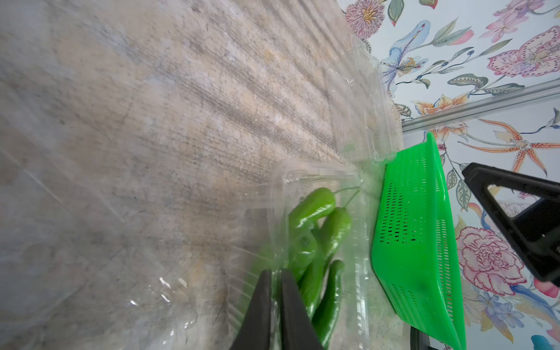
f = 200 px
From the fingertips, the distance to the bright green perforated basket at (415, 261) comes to 27.5 centimeters.
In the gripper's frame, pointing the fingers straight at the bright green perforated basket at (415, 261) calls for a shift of 19.5 centimeters right and 14.5 centimeters down.
